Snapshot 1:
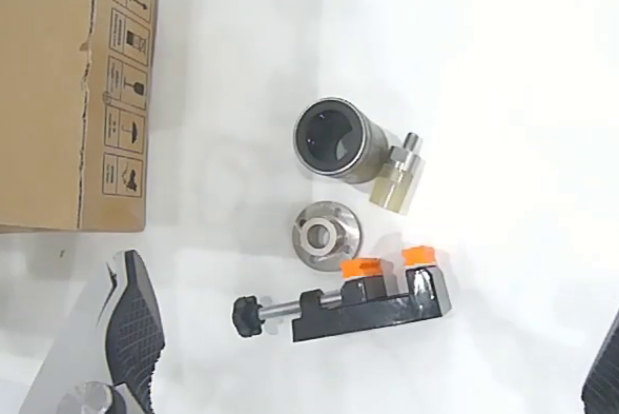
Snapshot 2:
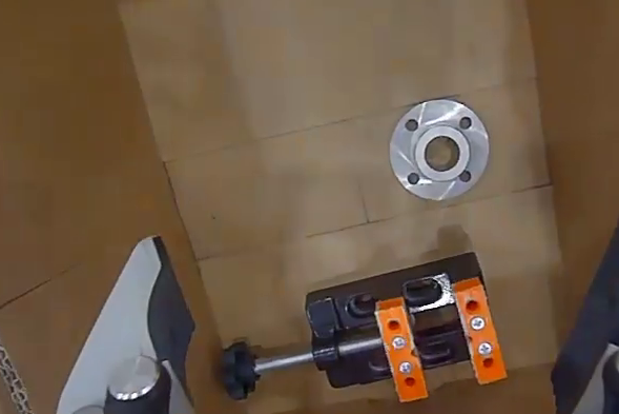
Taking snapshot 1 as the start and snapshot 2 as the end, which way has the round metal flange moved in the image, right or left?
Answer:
Right
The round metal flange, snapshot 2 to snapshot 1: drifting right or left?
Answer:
Left
